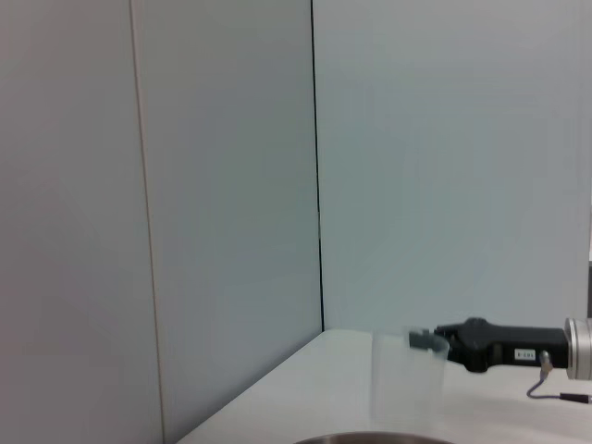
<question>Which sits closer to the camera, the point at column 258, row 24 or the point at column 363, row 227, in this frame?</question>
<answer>The point at column 258, row 24</answer>
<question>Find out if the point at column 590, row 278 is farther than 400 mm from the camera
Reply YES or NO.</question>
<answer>YES</answer>
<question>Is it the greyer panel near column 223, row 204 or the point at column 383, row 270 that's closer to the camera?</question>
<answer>The greyer panel near column 223, row 204</answer>
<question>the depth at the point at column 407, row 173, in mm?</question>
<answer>Roughly 846 mm</answer>
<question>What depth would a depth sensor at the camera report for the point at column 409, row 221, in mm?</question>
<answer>Roughly 860 mm</answer>
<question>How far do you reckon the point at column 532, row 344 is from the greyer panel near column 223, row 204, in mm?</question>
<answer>Roughly 368 mm</answer>
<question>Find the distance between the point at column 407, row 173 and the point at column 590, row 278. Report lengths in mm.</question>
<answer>Roughly 286 mm</answer>
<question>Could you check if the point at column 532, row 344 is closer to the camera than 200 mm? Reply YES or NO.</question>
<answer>NO</answer>
